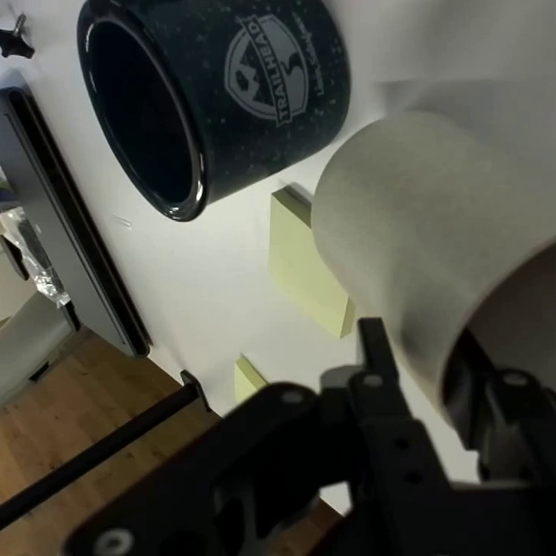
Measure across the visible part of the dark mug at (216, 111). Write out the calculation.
True size ~ 13.1 cm
Endpoints: (94, 111), (347, 111)
Size in the image = 347 - 94 = 253 px
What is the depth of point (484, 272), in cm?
14.1
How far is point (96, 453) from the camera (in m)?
0.665
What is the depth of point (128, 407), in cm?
275.5
